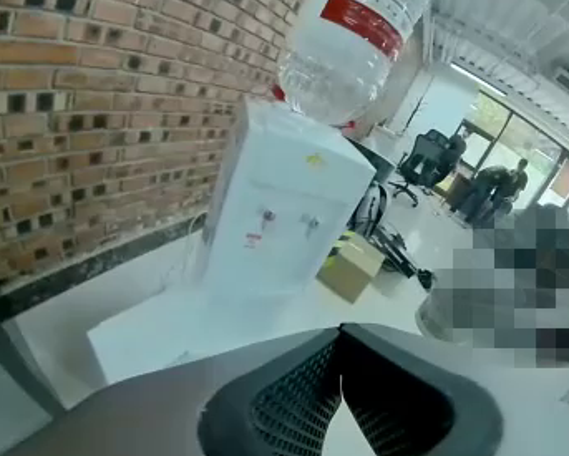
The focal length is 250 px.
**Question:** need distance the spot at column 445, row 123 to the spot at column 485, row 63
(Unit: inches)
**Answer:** about 51.4 in

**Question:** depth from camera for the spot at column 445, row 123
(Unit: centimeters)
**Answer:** about 372.9 cm

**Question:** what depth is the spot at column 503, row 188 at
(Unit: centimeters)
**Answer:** about 337.2 cm

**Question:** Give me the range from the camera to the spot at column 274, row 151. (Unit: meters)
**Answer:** about 0.433 m

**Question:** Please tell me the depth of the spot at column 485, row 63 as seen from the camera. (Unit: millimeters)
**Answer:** about 2766 mm

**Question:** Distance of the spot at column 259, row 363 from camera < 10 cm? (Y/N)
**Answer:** Y

